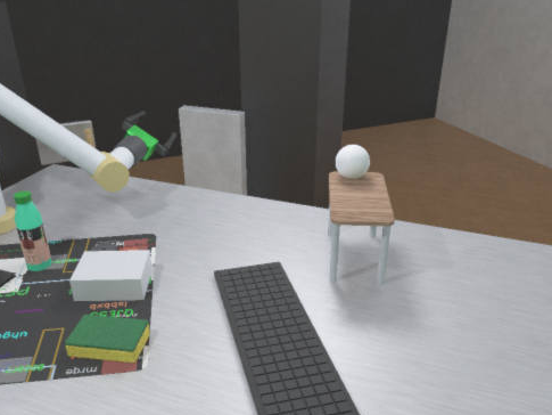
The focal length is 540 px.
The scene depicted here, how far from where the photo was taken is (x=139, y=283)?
3.083ft

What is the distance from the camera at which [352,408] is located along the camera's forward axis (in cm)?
72.0

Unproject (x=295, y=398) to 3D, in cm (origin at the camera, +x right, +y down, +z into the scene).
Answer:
(2.6, 26.0, 73.1)

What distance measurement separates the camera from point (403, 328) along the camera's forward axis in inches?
35.10

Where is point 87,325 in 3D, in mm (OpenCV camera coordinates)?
(-302, 189, 848)

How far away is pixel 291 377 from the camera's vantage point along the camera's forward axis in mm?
766

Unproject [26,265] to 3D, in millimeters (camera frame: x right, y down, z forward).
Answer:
(-489, 113, 1042)

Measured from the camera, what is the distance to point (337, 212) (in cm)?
96.4

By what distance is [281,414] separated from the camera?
0.71 meters

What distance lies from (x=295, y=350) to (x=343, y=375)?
0.260 feet

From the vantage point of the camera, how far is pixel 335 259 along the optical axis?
0.99 m

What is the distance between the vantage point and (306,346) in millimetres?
831

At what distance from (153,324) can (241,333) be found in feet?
0.52

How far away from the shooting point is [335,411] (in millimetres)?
712
